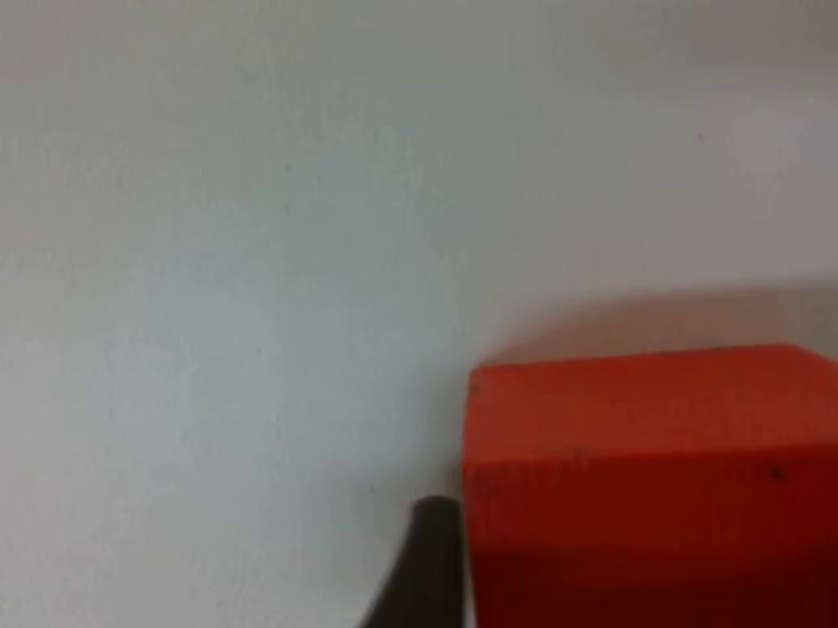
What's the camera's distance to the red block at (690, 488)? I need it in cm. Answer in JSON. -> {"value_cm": 7.7}
